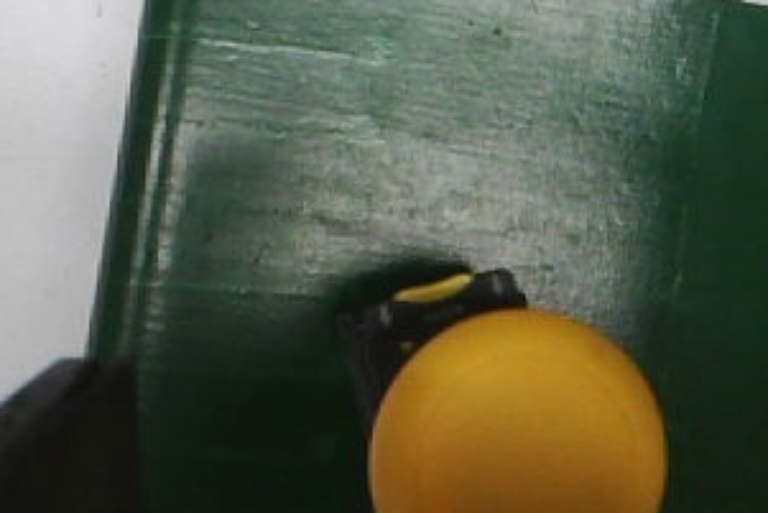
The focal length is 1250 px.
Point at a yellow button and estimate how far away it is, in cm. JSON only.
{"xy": [475, 493], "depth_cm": 17.0}
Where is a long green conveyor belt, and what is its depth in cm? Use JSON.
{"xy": [697, 174], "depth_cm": 24.0}
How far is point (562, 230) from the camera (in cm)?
23.5
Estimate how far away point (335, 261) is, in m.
0.228
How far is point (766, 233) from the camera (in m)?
0.242
